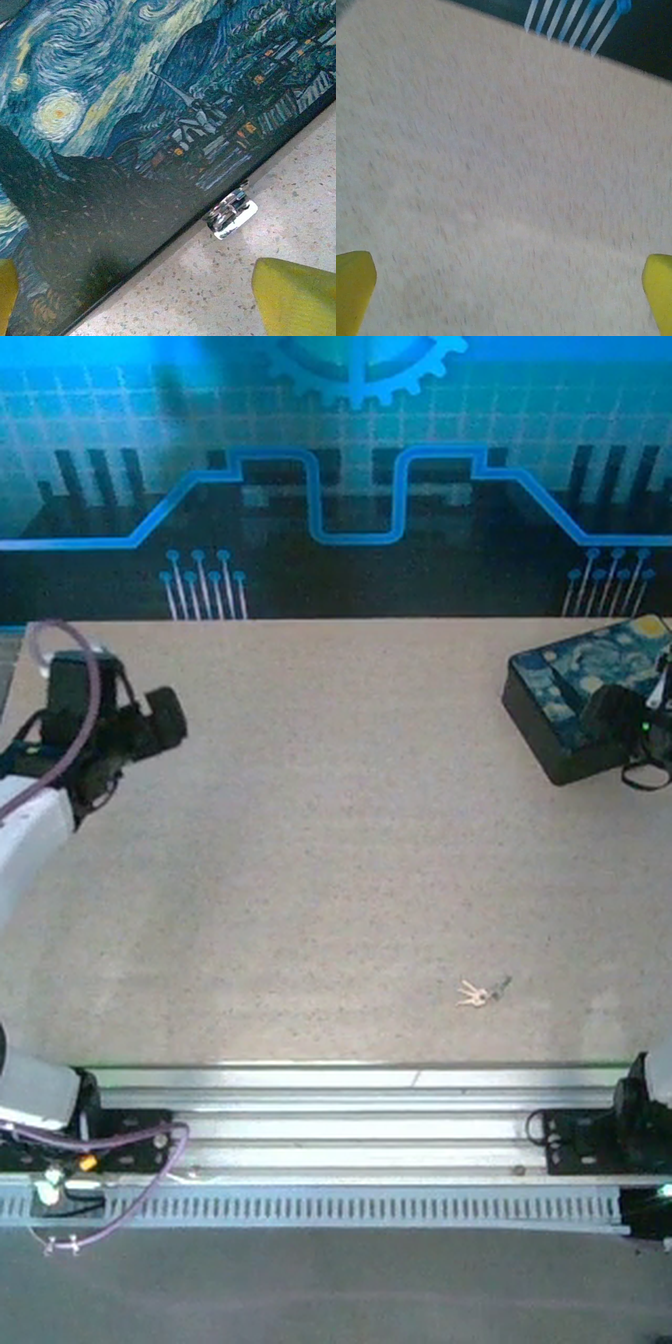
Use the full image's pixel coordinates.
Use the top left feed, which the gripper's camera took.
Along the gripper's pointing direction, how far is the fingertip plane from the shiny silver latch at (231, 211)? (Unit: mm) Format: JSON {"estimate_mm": 47}
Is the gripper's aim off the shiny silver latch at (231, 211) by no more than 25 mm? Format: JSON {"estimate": false}
